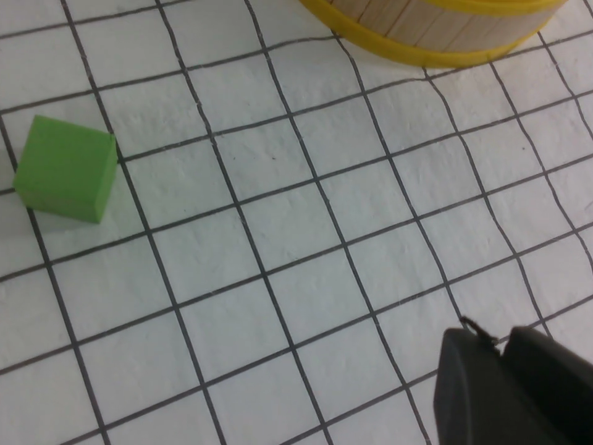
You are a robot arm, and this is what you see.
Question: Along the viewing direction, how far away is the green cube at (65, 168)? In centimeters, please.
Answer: Approx. 23.7 centimeters.

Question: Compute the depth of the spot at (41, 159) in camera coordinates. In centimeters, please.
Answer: Approx. 23.6 centimeters.

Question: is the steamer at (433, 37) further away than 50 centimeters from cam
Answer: Nope.

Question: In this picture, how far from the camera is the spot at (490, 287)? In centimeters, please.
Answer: Approx. 33.5 centimeters.

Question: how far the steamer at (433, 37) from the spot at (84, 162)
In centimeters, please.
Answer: Approx. 20.0 centimeters.

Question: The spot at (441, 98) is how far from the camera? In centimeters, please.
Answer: Approx. 35.8 centimeters.

